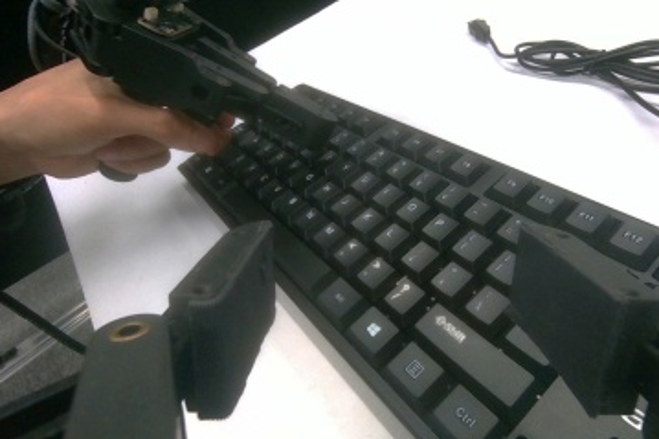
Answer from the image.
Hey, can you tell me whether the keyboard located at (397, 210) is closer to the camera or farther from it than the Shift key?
farther
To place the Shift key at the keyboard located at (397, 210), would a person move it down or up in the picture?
up
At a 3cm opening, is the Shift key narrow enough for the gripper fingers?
yes
